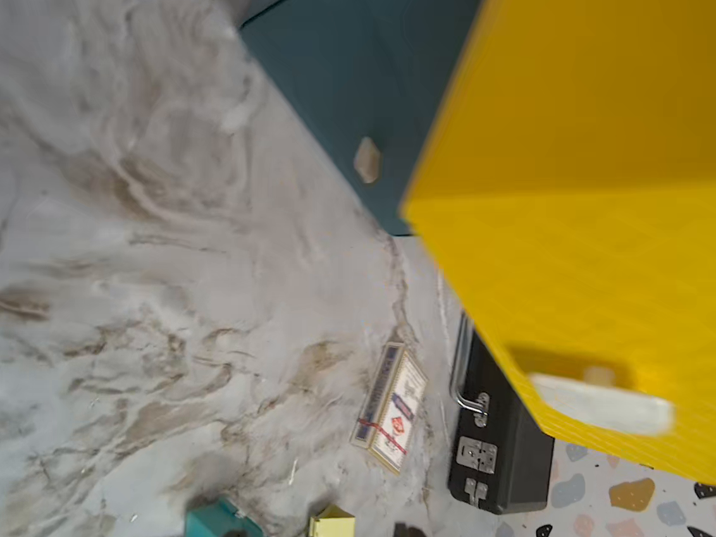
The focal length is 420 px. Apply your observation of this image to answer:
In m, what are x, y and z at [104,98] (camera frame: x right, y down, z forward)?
(-0.115, -0.071, 0.190)

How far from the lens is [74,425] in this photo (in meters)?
0.17

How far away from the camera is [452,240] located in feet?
0.35

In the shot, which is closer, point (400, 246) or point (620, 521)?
point (400, 246)

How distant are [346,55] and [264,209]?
0.09 meters

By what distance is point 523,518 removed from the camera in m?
0.67

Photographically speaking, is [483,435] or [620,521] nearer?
[483,435]

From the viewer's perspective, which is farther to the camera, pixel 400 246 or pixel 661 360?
pixel 400 246

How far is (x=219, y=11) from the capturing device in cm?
24.3

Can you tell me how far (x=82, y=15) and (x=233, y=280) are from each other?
13.2 cm

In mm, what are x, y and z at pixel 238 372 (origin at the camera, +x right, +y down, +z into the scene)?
(-73, 59, 245)

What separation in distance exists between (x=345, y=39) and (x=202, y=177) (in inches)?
3.94

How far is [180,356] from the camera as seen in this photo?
0.706ft

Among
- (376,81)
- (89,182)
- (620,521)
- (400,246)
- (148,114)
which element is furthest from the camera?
(620,521)

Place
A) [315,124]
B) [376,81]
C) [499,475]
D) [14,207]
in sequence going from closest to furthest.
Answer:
[14,207] < [376,81] < [315,124] < [499,475]

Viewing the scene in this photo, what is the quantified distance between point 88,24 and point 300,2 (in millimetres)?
98

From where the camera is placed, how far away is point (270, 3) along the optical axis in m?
0.23

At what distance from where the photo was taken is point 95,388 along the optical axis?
180mm

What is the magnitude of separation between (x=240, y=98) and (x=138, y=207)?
0.09 metres

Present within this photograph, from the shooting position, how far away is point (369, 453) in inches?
13.91

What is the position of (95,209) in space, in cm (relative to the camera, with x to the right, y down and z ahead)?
(-11.8, -2.4, 18.4)

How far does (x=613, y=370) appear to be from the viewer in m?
0.13

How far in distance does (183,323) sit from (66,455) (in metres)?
0.08
